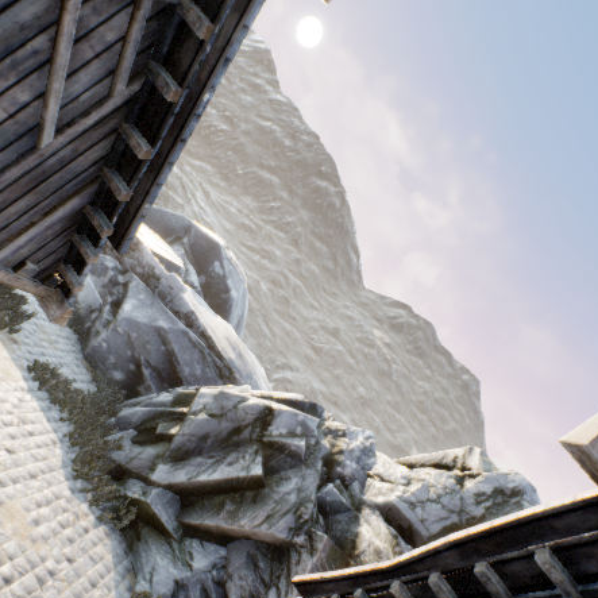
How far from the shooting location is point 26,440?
7.24 metres

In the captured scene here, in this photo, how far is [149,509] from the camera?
8.26 m

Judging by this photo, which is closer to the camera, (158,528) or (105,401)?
(158,528)

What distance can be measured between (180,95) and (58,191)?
1.22 meters

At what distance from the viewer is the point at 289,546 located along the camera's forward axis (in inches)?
336

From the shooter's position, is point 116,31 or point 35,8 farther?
point 116,31

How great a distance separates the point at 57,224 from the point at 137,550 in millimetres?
7101

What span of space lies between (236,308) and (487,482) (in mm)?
17249

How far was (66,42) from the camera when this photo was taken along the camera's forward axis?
2303mm

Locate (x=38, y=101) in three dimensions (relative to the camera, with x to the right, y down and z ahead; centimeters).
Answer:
(-156, -117, 250)

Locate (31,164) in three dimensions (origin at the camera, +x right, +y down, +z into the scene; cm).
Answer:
(-178, -89, 277)

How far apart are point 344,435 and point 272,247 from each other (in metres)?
66.3

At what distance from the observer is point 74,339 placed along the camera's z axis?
11952 millimetres

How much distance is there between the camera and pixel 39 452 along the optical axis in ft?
24.1

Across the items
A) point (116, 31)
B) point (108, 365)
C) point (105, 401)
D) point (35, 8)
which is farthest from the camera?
point (108, 365)

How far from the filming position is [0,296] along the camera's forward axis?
9288 millimetres

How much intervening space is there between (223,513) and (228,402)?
2514 mm

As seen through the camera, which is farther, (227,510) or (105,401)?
(105,401)

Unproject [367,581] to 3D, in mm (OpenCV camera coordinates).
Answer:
(561, 2377, 3593)

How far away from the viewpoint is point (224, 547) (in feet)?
27.9

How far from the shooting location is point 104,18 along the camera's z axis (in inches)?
93.7

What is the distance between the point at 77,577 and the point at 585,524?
694cm

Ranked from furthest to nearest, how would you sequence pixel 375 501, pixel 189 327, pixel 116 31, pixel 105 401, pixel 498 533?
pixel 189 327 → pixel 105 401 → pixel 375 501 → pixel 498 533 → pixel 116 31
